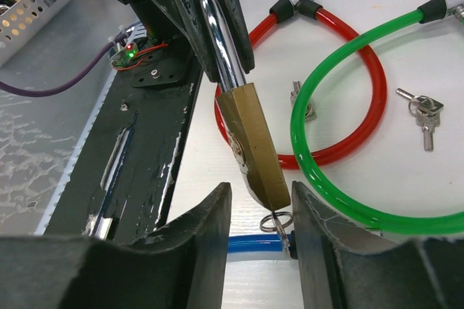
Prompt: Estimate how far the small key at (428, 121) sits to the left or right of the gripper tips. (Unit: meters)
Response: 0.137 m right.

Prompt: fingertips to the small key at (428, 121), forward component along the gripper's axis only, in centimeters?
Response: Approximately 8.5 cm.

